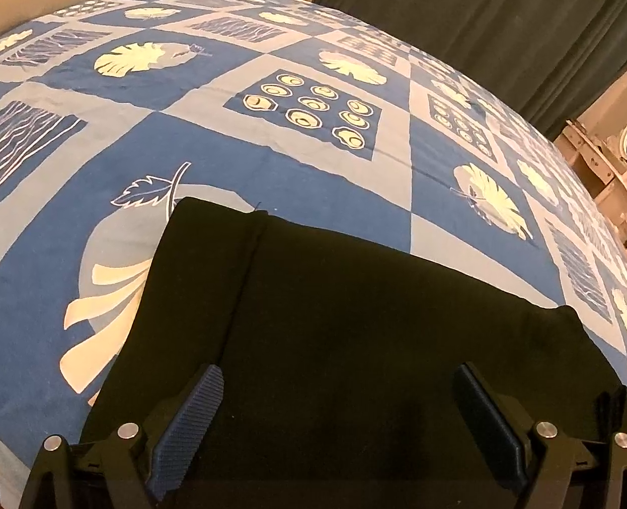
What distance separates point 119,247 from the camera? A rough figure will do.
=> Its depth is about 15 cm.
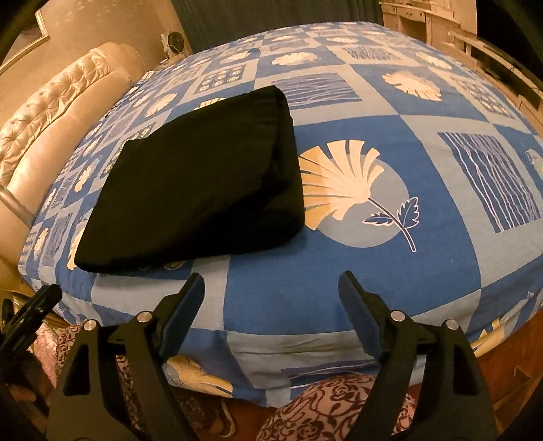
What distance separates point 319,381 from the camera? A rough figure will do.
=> Its depth is about 16 cm.
